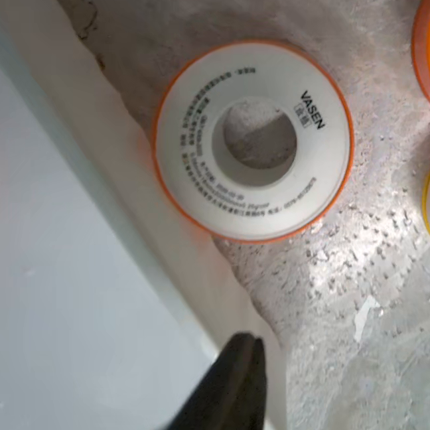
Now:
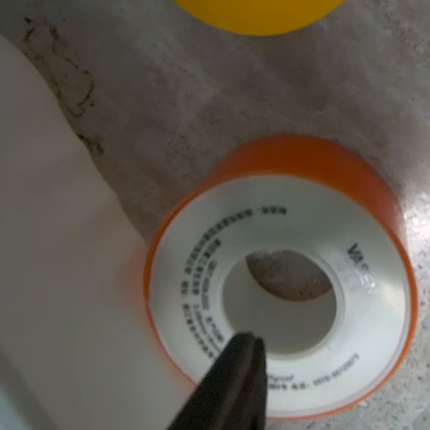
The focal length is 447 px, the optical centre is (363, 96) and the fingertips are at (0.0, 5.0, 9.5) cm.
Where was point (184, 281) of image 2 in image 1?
[183, 134]
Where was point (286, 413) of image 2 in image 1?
[267, 234]
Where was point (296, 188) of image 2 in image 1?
[262, 52]
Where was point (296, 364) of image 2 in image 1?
[270, 192]
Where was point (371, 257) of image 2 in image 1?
[318, 100]
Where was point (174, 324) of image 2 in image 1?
[176, 172]
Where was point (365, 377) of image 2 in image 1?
[323, 195]
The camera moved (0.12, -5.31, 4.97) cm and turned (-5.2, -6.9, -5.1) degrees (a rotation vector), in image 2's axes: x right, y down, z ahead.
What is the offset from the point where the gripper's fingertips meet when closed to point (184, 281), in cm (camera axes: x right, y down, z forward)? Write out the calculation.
Same point in image 1: (183, 134)
Lens distortion: small
Without the rotation = (183, 134) rotated by (5.2, 6.9, 5.1) degrees = (242, 80)
Parallax in y = 80 − 281 = -201 px
Pixels from centre = 80 − 96 = -16 px
Depth = (focal length × move down − pixels from centre × move ahead) / parallax = (447 × (-5.31) − (-16) × 4.97) / (-201) = (-2373.57 − (-79.52)) / (-201) = -2294.05 / (-201) = 11.4 cm
Right of the camera ≈ -4.6 cm
Down from the camera ≈ 4.4 cm
From the fingertips = (right, down, depth) − fingertips = (-4.6, 4.4, 11.4) − (0.0, 5.0, 9.5) = (-4.6, -0.6, 1.9) cm
Would closing now pinch that exact spot? no
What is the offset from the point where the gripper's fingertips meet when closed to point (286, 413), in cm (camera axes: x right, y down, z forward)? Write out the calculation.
Same point in image 1: (267, 234)
Lens distortion: small
Without the rotation = (267, 234) rotated by (5.2, 6.9, 5.1) degrees = (314, 182)
Parallax in y = 182 − 413 = -231 px
Pixels from centre = 182 − 96 = 86 px
Depth = (focal length × move down − pixels from centre × move ahead) / parallax = (447 × (-5.31) − 86 × 4.97) / (-231) = (-2373.57 − 427.42) / (-231) = -2800.99 / (-231) = 12.1 cm
Right of the camera ≈ -2.1 cm
Down from the camera ≈ 8.0 cm
From the fingertips = (right, down, depth) − fingertips = (-2.1, 8.0, 12.1) − (0.0, 5.0, 9.5) = (-2.1, 3.0, 2.6) cm
Would closing now pinch that exact spot? no
